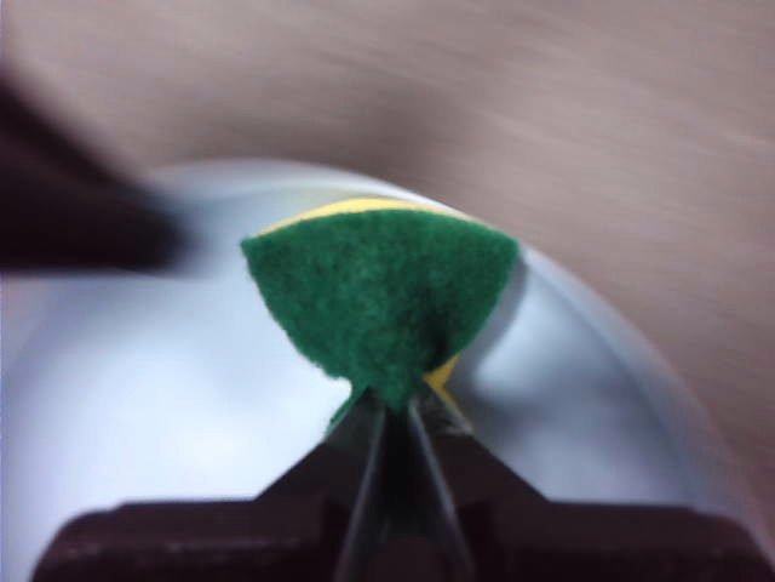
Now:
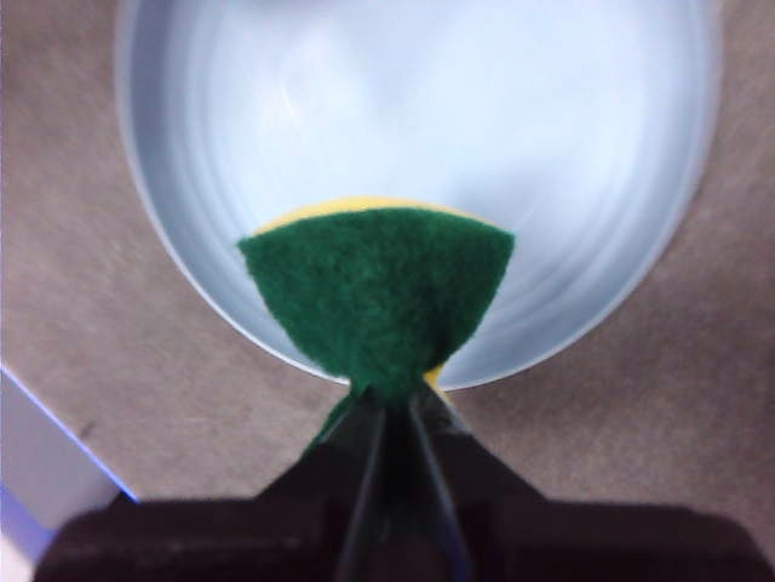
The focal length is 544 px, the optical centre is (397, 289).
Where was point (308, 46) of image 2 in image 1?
hidden
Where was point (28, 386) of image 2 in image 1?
out of view
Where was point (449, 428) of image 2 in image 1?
on the gripper
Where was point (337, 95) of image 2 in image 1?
hidden
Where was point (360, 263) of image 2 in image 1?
moved
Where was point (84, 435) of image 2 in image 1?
out of view
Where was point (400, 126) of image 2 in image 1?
hidden
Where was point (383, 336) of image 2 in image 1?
moved
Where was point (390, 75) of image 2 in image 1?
hidden
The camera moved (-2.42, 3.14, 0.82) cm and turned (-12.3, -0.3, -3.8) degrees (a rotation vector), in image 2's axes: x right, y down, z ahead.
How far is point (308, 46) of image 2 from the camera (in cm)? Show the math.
Same point in image 1: hidden, so can't triangulate
Depth: about 26.4 cm
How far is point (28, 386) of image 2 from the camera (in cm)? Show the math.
Same point in image 1: out of view, so can't triangulate
Depth: about 24.9 cm
